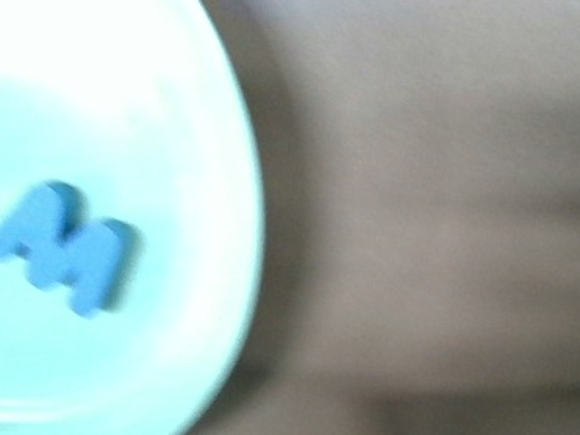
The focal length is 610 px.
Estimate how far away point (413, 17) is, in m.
0.162
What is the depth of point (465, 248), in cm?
18.3
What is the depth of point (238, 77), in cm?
17.0
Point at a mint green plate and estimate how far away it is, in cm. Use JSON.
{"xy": [35, 44], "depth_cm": 16.9}
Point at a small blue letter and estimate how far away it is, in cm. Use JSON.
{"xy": [85, 260], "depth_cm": 18.0}
